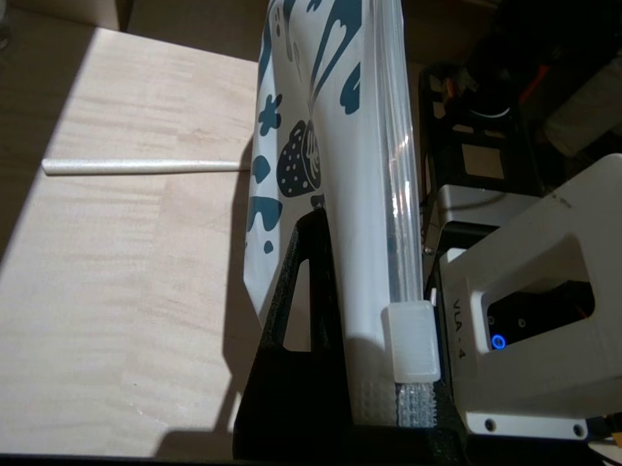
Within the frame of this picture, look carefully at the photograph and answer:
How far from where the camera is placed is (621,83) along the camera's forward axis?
3.953 ft

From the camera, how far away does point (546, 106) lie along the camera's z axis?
151.8cm

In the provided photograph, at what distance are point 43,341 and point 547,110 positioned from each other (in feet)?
5.505

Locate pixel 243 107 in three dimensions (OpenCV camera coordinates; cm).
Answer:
(-5.3, -9.7, 32.6)

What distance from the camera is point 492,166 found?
0.568 metres

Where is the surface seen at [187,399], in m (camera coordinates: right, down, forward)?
(-0.068, 0.091, 0.225)

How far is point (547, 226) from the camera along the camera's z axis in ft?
1.108

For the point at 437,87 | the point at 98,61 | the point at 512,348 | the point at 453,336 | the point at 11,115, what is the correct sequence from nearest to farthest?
the point at 11,115, the point at 98,61, the point at 512,348, the point at 453,336, the point at 437,87

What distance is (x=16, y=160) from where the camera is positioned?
258 mm

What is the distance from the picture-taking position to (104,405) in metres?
0.213

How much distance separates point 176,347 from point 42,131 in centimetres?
17.1

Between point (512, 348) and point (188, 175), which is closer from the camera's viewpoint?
point (188, 175)

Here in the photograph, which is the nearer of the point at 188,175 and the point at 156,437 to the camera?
the point at 156,437

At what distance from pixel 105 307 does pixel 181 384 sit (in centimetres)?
6.2

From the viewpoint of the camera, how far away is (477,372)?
403mm

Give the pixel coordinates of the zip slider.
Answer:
(411, 343)

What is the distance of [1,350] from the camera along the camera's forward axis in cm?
21.0
